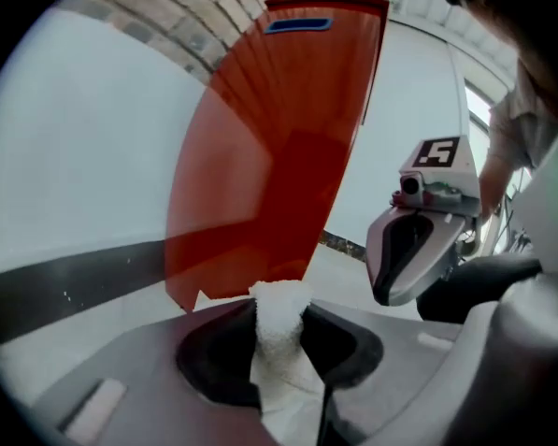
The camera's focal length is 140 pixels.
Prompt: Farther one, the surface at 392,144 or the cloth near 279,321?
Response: the surface at 392,144

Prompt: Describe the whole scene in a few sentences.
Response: A wide-angle view from a gripper shows its dark fingers at the bottom around something white and soft-looking, with a tall, glossy red panel rising behind it. Pale walls with a dark strip along the base surround the panel, and some brickwork shows at the top. On the right, a person is holding another grey and white gripper device with a black and white square marker on it.

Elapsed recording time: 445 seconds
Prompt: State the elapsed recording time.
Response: The elapsed recording time is 445 seconds.

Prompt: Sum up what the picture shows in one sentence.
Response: A gripper's view of a white, soft-looking item between its fingers in front of a tall red panel, with a person holding a similar device on the right.

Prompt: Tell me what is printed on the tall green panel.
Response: The tall panel is red rather than green, and no printing is plain to see on it.

